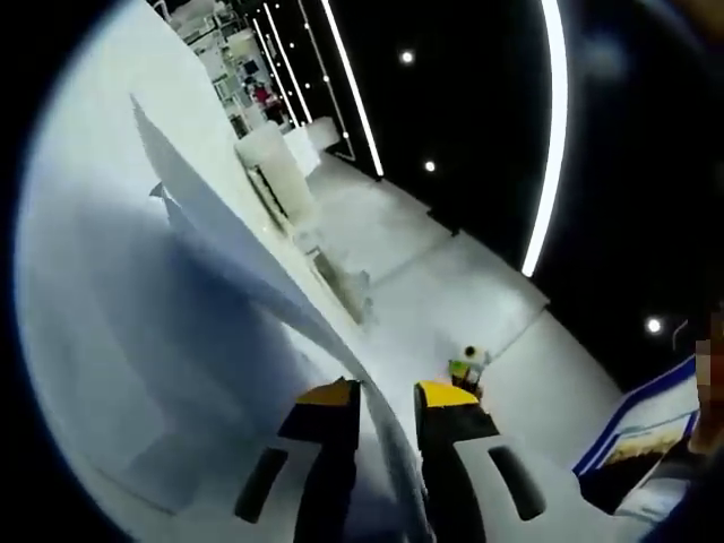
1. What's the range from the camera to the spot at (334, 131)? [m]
5.121
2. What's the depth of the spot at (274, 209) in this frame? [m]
0.666
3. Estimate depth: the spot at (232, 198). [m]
0.316
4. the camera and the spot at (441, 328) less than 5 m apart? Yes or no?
yes
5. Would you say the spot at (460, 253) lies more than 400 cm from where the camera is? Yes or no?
no
